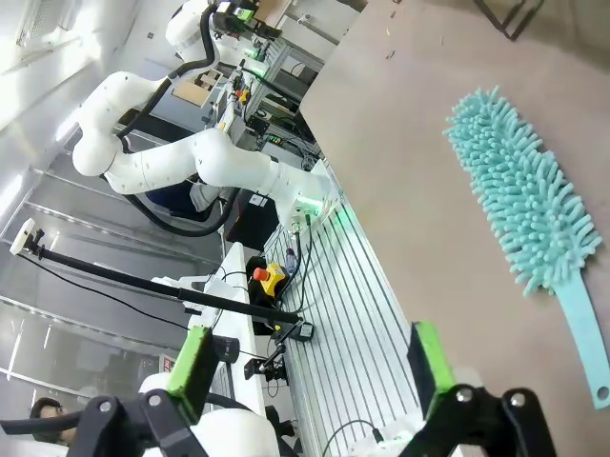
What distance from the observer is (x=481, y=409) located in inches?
3.46

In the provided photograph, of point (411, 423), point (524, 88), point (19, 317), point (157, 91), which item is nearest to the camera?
point (524, 88)

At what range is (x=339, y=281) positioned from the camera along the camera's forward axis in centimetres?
84.3

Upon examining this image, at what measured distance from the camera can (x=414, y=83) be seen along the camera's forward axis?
594mm

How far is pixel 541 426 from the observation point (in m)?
0.071

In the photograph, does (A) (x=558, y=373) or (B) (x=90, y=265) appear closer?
(A) (x=558, y=373)

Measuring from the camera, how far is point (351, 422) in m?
0.641

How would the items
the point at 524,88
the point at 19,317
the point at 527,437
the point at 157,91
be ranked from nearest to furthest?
the point at 527,437
the point at 524,88
the point at 157,91
the point at 19,317

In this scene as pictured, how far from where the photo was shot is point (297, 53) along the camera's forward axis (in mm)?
2131

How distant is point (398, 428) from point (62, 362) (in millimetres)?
2942

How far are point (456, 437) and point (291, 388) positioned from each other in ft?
2.828

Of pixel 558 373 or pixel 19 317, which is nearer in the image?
pixel 558 373

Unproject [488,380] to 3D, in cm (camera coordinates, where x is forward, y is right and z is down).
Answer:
(33.0, 21.0, 16.4)

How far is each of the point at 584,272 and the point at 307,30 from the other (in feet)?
10.705

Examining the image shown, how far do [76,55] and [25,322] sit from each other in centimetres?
295.8

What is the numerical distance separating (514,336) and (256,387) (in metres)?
0.685

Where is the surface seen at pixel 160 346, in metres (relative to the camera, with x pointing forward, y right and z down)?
(3.041, -1.397, 1.068)

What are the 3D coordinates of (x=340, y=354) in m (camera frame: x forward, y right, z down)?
(0.754, 0.084, 0.271)

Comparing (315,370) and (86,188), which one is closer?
(315,370)

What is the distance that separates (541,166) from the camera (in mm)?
320

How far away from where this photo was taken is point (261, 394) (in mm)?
826

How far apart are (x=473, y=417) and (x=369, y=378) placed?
625 millimetres

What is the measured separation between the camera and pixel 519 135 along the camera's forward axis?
0.359 m
